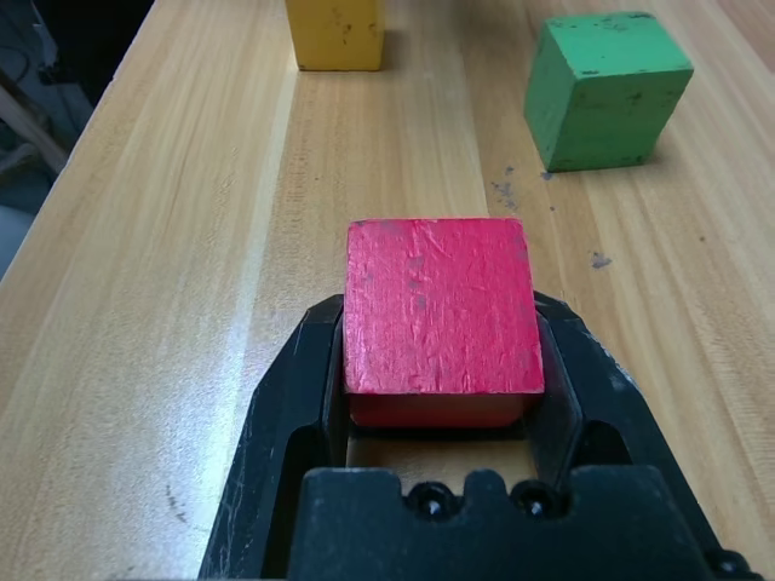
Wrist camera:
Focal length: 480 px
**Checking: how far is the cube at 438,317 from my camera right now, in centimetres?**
10.6 centimetres

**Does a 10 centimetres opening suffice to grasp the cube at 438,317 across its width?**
yes

